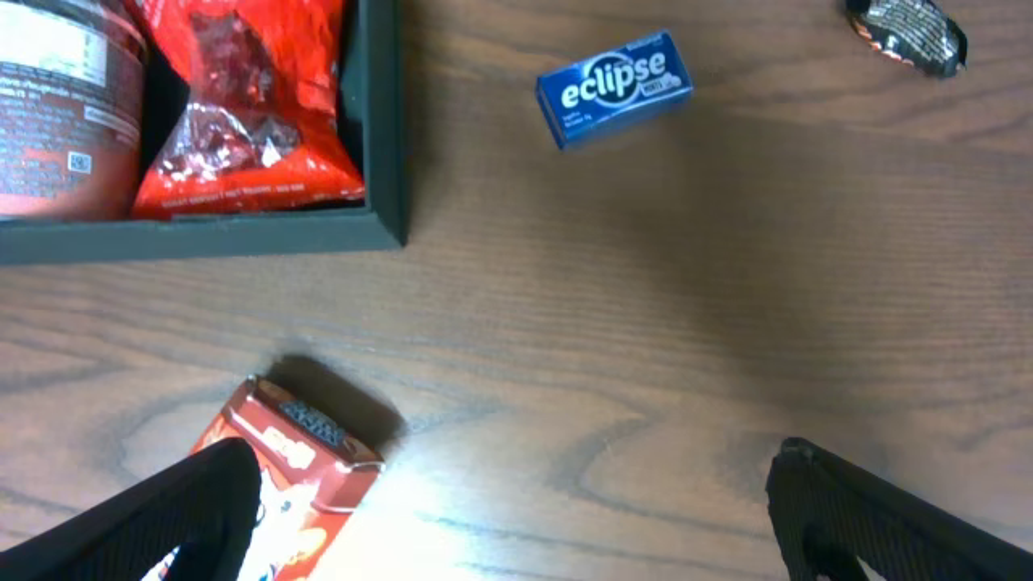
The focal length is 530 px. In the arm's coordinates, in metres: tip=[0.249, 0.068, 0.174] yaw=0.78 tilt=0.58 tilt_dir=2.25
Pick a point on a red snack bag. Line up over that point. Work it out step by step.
Red snack bag: pixel (252, 158)
Spot straight below the gripper: (490, 405)
Gap right in the image ~ -0.109 m
Gap up in the image ~ 0.111 m
Image right, in the arm's axes = (cos(yaw), sin(yaw)) = (cos(0.78), sin(0.78)) = (0.711, 0.703)
Image up, in the arm's axes = (-sin(yaw), cos(yaw)) = (-0.703, 0.711)
Move = gap right * image right + gap up * image up = -0.109 * (0.711, 0.703) + 0.111 * (-0.703, 0.711) = (-0.156, 0.002) m
Goal = tip + move = (0.249, 0.068) + (-0.156, 0.002) = (0.093, 0.070) m
Length of the move = sqrt((-0.156)**2 + 0.002**2) = 0.156 m
Lined up already (within 0.02 m)? 0.156 >= 0.02, so no
